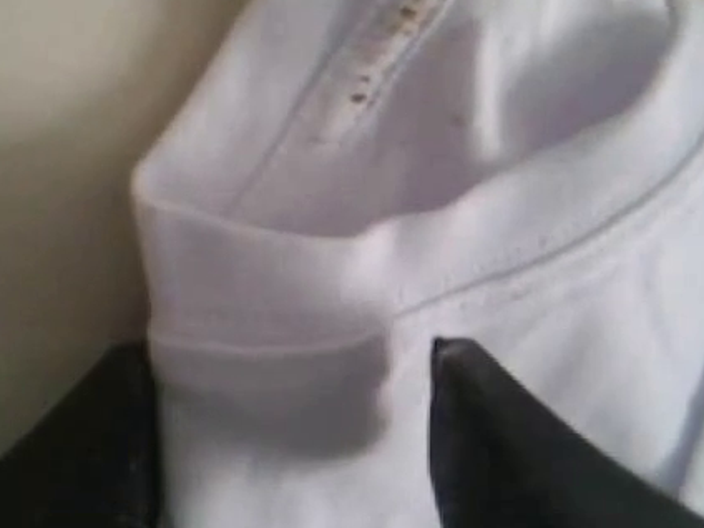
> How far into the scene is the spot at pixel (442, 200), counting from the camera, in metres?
0.128 metres
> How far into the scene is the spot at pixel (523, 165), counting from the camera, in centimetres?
13.5 centimetres
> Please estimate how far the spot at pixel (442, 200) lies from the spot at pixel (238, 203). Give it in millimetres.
33 millimetres
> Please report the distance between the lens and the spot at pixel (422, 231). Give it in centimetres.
12.4 centimetres
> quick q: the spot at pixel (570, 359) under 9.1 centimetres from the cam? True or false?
false
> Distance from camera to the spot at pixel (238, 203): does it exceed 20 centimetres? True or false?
false
